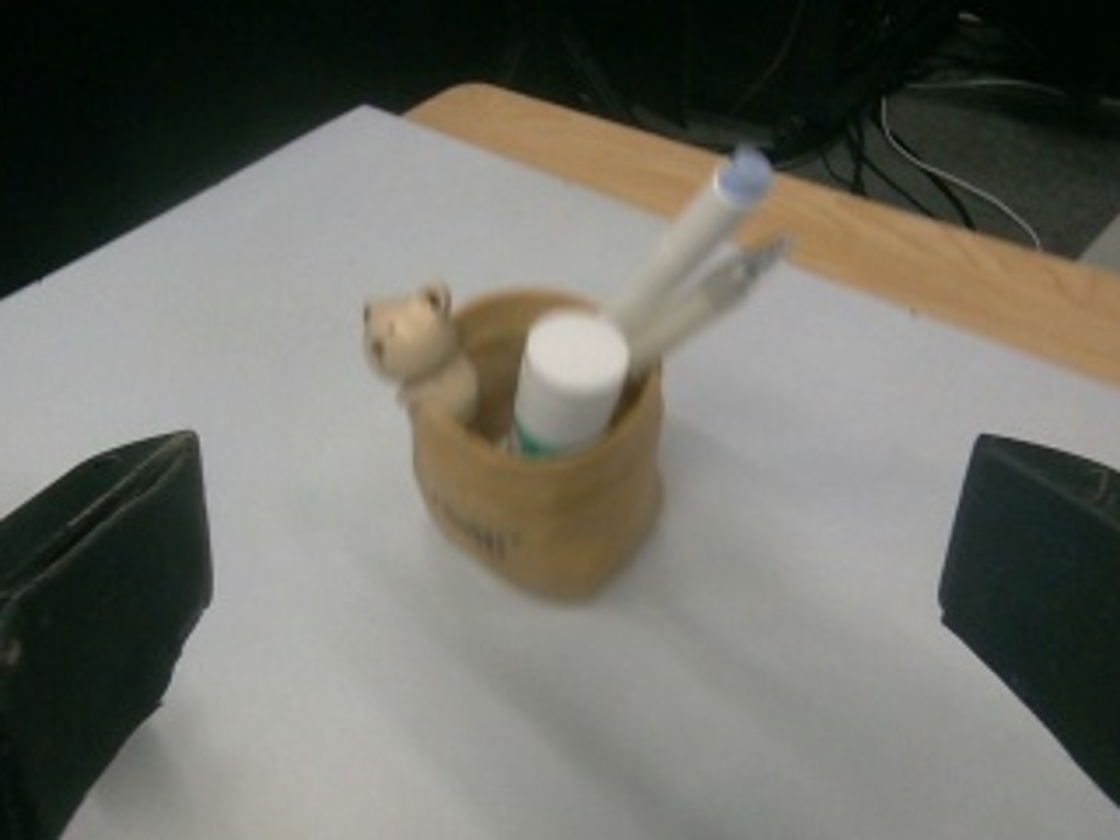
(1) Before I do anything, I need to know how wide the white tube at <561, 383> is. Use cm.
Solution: 2.6 centimetres.
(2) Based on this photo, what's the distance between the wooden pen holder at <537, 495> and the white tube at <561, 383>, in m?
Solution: 0.041 metres.
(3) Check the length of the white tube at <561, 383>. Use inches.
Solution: 1.5 inches.
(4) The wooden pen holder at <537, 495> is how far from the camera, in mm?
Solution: 209 millimetres.
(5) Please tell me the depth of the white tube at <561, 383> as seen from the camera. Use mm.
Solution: 180 millimetres.
